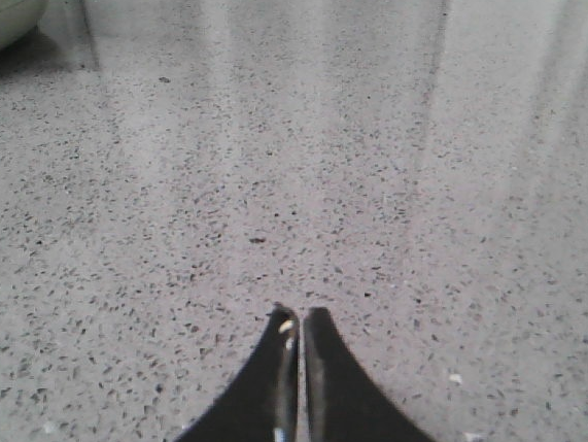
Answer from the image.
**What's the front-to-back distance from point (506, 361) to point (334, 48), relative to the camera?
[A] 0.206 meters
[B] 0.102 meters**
A

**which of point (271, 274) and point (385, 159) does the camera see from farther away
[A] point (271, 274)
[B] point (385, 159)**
B

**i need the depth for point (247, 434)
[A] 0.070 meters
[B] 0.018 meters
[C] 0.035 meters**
A

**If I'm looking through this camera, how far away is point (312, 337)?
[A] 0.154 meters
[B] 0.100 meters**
B

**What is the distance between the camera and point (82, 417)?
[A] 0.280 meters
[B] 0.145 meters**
B

